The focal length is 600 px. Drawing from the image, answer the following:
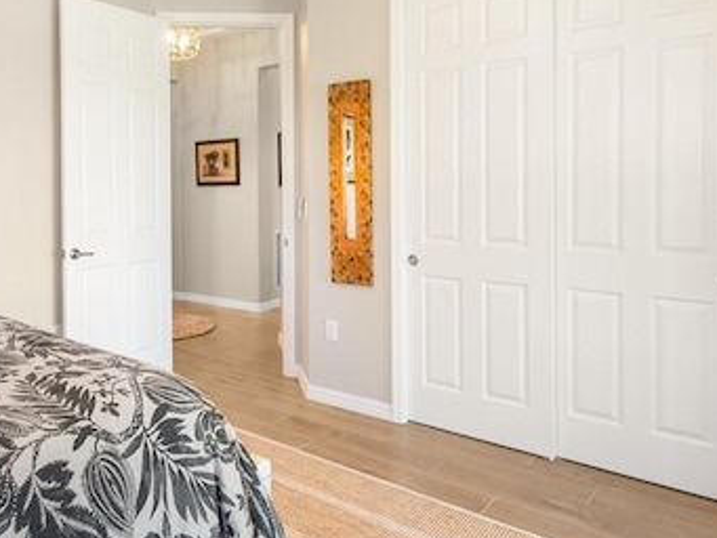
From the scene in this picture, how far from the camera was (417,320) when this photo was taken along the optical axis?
324 centimetres

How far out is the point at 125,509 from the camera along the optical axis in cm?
116

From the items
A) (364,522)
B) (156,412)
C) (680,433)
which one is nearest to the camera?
(156,412)

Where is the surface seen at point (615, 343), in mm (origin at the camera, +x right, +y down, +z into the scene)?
(1021, 288, 2806)

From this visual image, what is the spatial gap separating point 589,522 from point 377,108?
197 cm

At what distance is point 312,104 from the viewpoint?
3346 millimetres

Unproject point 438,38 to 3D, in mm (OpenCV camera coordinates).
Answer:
(375, -1130, 2966)

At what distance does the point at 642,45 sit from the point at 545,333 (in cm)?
126

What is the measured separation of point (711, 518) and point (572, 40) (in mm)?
1886

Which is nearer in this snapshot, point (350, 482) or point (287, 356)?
point (350, 482)

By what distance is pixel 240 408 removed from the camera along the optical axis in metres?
3.38

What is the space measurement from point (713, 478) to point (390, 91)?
205 centimetres

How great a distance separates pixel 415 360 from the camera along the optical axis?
3272mm

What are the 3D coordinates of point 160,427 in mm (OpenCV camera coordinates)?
(-430, 340, 1286)

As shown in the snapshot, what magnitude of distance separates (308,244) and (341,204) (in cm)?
38

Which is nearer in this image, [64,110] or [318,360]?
[64,110]

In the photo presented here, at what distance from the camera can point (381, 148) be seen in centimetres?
315

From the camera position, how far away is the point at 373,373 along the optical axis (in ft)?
11.1

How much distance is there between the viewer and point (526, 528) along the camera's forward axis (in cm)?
239

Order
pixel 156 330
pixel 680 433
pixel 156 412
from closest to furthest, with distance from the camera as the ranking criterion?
pixel 156 412 < pixel 680 433 < pixel 156 330

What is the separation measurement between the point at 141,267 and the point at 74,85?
1.10m

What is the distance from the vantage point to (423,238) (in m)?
3.15

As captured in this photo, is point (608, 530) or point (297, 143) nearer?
point (608, 530)
